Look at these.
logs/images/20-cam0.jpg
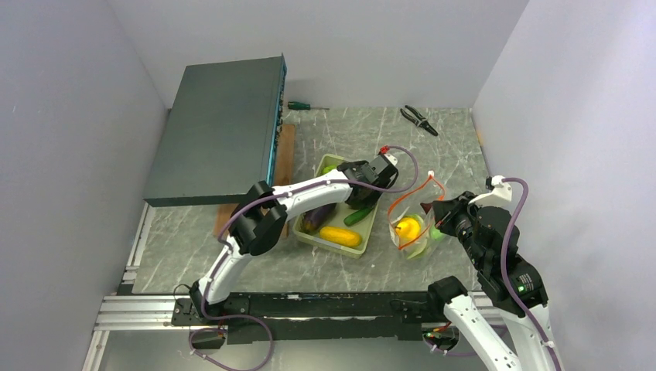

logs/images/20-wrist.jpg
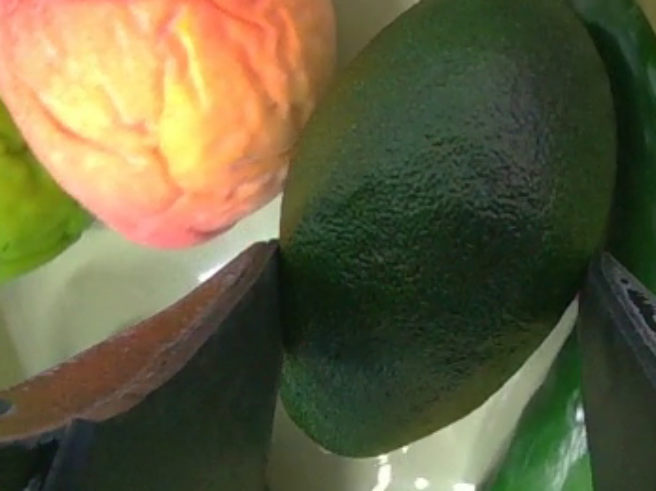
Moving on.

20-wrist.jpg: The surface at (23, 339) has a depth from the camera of 24.7 cm.
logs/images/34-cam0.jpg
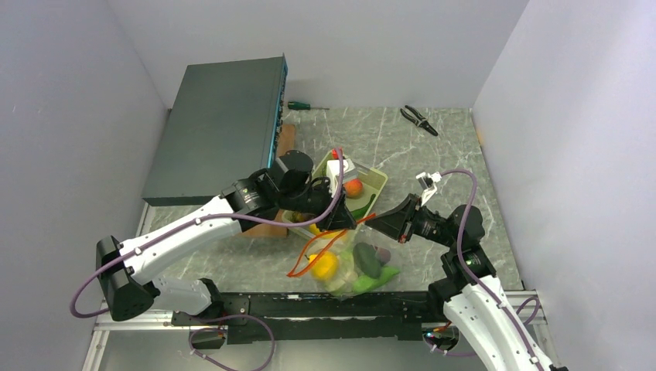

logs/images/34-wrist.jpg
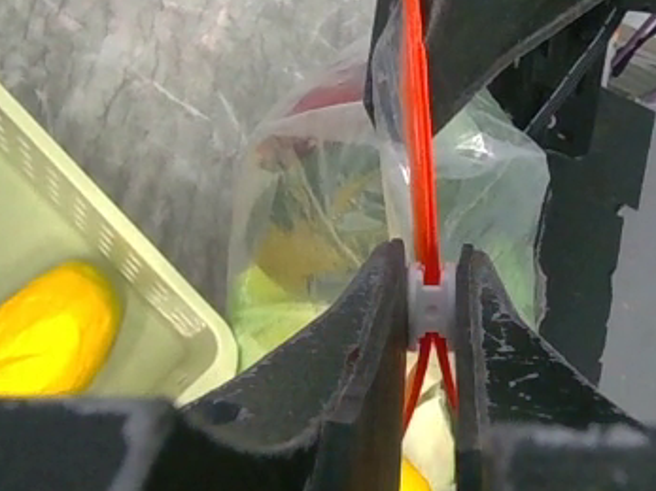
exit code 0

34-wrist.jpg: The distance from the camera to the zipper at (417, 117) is 14.9 cm.
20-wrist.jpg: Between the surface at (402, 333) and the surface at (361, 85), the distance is 4.1 cm.
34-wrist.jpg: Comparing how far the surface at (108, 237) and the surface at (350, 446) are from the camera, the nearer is the surface at (350, 446).
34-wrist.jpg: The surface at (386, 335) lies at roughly 10.1 cm from the camera.
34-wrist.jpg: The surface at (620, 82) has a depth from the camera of 47.2 cm.
